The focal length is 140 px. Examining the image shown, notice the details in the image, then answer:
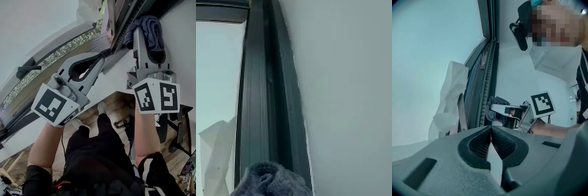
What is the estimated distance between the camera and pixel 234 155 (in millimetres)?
208

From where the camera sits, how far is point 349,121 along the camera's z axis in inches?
3.79

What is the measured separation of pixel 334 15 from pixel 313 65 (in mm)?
52

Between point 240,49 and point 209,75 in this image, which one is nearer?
point 209,75

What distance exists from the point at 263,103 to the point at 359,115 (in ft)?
0.362

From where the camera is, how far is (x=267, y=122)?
0.156 m

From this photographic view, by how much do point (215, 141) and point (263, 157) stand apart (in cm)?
14.7

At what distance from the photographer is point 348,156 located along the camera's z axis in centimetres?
8.9

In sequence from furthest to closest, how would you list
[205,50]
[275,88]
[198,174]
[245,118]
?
[205,50] → [198,174] → [275,88] → [245,118]

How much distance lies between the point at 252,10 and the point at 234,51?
0.128m

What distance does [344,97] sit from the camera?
0.347 ft

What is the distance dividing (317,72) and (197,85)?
30.0cm

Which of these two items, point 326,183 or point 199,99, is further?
point 199,99

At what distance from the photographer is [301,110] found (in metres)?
0.153

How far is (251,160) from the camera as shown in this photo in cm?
12.5

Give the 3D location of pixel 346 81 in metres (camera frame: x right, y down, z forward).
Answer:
(0.038, -0.013, 0.107)

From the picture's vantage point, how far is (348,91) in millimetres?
103

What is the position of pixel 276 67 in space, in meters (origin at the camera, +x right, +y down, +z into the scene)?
(-0.023, -0.041, 0.201)

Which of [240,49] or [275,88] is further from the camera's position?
[240,49]

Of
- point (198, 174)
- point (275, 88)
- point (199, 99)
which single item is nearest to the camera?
point (275, 88)

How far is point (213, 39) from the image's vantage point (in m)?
0.396

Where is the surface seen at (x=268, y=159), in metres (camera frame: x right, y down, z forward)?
(-0.024, 0.060, 0.130)

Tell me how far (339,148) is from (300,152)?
0.039 m
